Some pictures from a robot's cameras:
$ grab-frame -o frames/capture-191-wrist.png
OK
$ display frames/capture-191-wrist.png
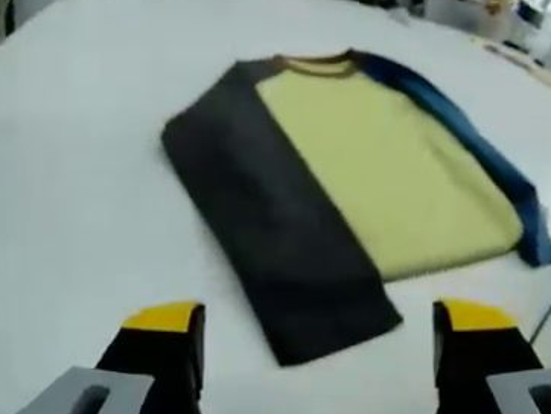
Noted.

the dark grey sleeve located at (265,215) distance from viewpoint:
9.3 inches
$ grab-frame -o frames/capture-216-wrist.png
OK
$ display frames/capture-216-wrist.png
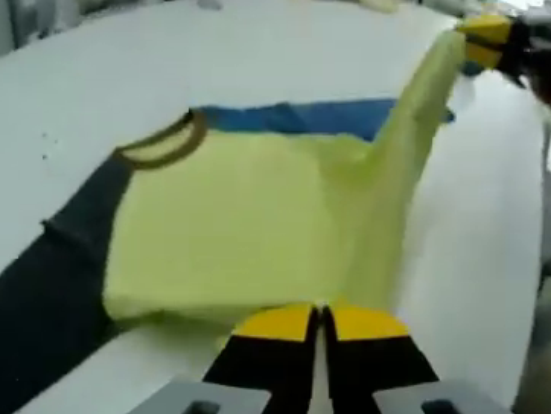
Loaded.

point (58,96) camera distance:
11.5 inches
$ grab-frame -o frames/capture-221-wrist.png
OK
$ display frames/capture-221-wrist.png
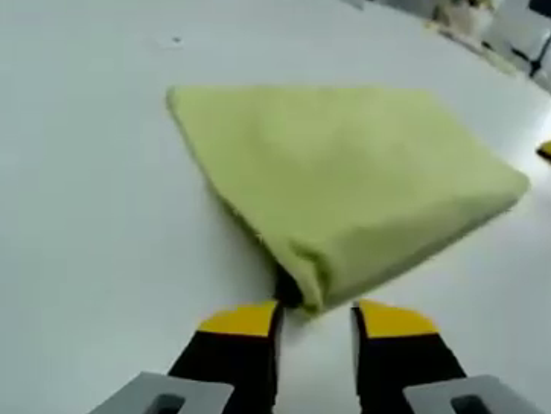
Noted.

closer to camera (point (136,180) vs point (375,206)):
Point (136,180)
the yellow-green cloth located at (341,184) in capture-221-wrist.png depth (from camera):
9.4 inches
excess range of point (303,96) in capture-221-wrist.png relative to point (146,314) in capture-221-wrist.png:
7.0 inches
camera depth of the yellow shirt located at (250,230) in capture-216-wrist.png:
6.3 inches
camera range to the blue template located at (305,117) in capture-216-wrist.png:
9.0 inches
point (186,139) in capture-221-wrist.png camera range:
9.3 inches
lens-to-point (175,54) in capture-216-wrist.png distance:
12.6 inches
